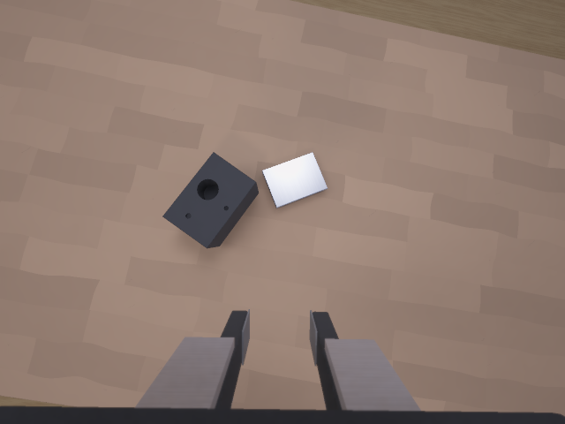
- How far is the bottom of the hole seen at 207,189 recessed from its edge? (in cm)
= 2.4
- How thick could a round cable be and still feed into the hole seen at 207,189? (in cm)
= 2.2
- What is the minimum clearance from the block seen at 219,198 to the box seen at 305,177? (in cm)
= 1.3
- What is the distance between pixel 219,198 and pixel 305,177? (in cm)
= 11.1
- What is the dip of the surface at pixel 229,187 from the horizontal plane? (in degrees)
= 0
